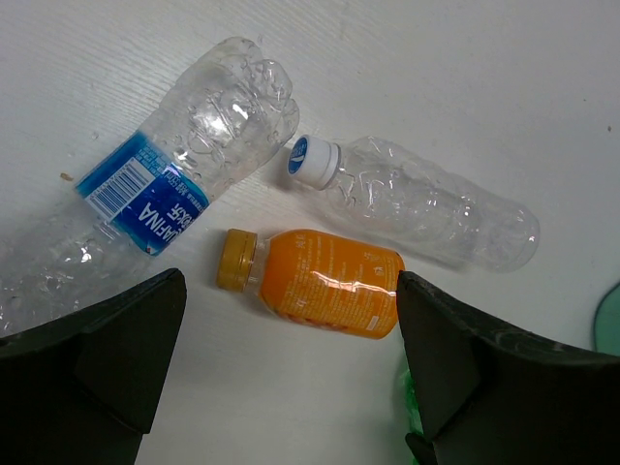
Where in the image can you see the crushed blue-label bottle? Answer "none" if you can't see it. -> (166, 185)
